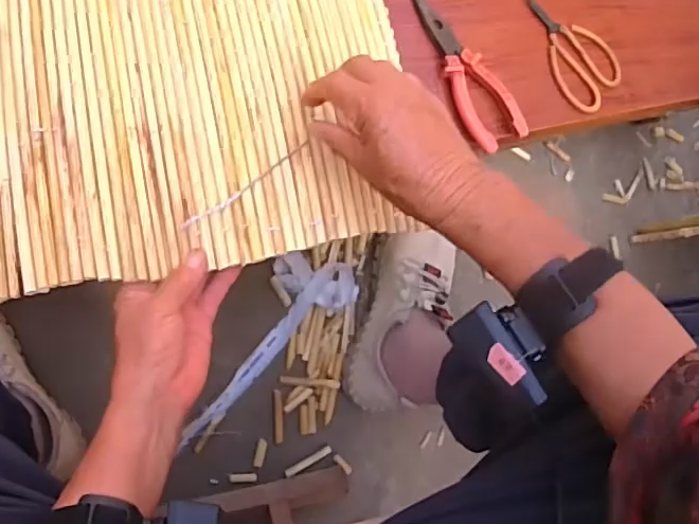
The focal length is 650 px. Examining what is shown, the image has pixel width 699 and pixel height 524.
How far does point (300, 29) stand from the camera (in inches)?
19.58

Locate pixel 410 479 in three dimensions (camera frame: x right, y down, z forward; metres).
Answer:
(0.081, 0.257, 0.751)

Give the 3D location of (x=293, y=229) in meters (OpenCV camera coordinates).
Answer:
(-0.041, -0.024, 0.477)

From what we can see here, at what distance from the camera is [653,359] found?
313 mm

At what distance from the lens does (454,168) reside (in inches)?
15.10

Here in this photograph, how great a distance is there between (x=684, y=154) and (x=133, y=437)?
0.844 m

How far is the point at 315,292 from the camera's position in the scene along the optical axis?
2.296ft

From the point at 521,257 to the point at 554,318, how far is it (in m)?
0.039

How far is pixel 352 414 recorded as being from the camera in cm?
70.3

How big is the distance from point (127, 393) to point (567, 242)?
0.279 meters

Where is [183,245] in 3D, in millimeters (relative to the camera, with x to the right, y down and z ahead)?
(-115, -12, 444)

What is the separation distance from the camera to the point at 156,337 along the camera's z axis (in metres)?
0.394

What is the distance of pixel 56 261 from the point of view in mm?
409

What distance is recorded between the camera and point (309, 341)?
27.46 inches

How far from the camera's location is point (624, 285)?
1.116 ft
